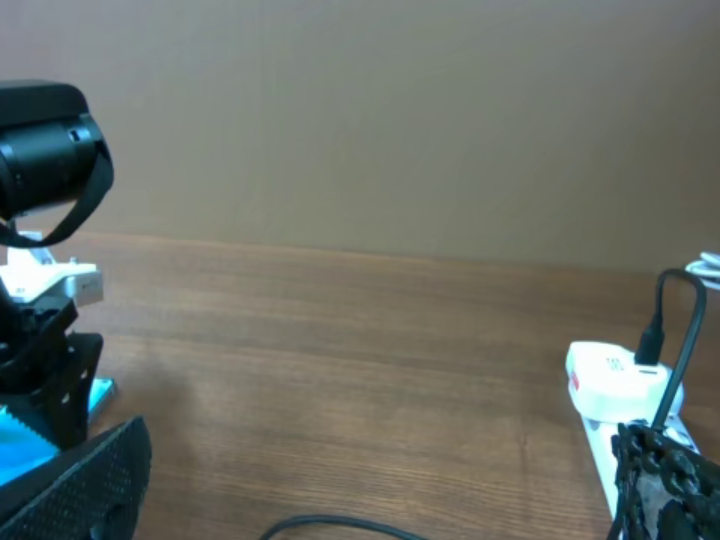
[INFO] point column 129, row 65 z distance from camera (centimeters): 59.7
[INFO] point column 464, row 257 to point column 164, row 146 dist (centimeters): 41.2
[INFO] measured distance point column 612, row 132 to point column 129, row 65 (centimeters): 57.6
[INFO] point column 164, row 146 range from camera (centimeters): 63.4
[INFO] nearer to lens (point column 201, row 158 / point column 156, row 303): point column 156, row 303
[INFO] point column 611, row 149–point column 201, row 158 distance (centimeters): 50.1
